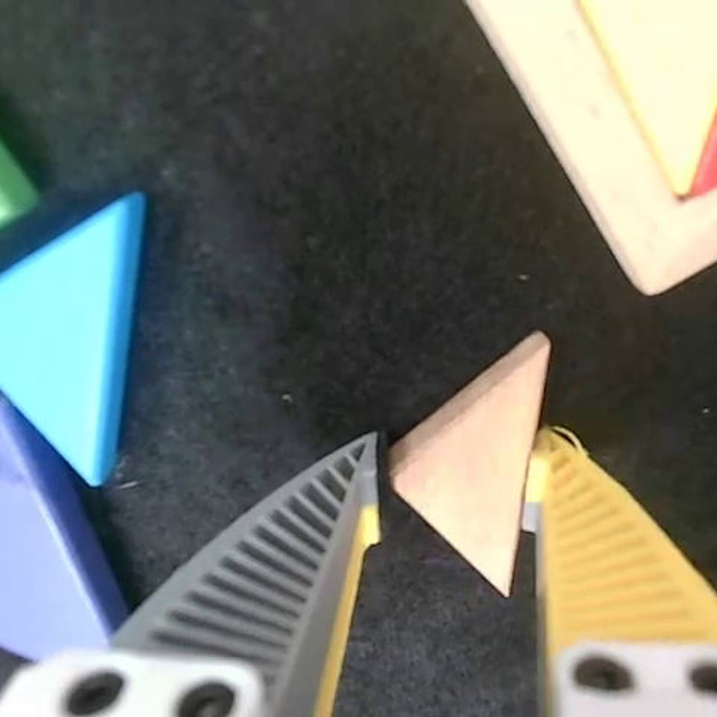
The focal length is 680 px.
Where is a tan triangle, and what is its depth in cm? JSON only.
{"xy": [471, 465], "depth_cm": 11.2}
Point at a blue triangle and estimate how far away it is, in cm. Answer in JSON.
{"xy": [61, 327], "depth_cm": 9.6}
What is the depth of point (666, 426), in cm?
11.2
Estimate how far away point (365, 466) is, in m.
0.110
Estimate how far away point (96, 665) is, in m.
0.071
